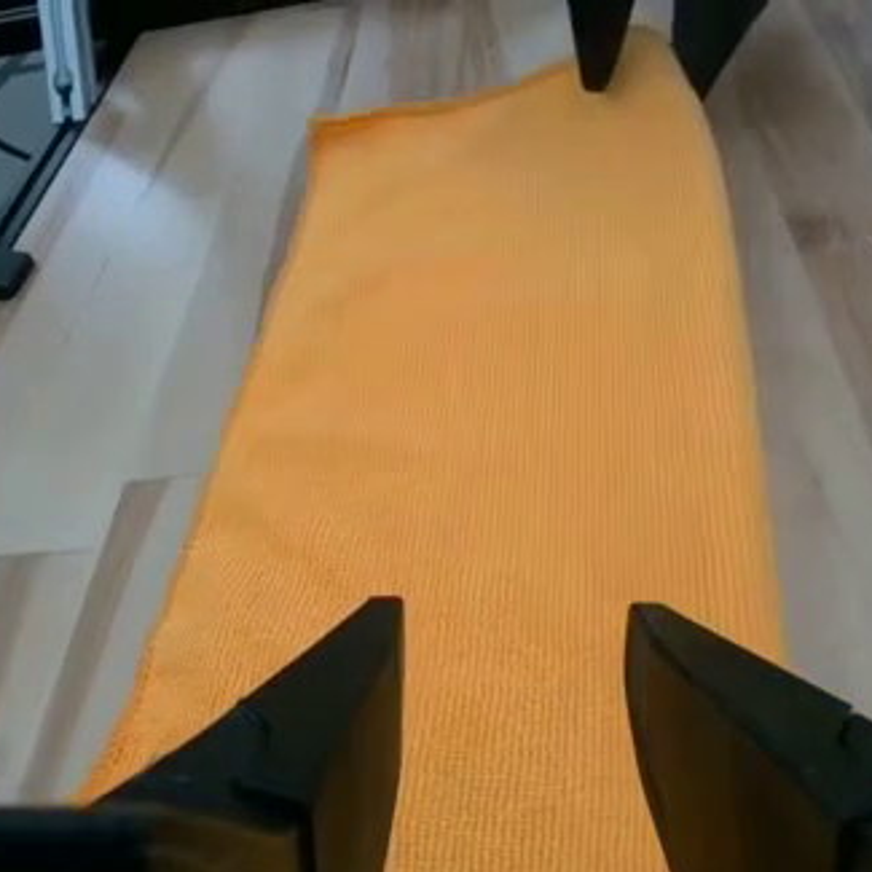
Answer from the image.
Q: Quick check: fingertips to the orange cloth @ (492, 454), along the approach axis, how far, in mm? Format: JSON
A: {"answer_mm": 150}
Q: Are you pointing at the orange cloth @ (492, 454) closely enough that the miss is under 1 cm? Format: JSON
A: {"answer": false}
